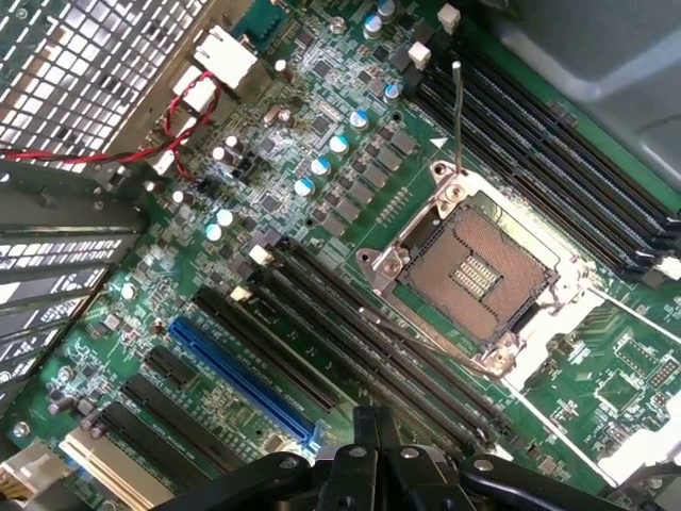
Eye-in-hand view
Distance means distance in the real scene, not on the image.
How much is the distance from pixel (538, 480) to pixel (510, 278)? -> 0.125 m
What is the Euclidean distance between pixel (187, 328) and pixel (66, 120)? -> Around 0.106 m, point to point.
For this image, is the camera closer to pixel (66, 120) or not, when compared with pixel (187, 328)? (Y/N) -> Y
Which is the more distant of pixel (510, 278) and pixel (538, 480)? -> Pixel (510, 278) is farther.
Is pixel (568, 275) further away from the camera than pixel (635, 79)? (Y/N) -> Y
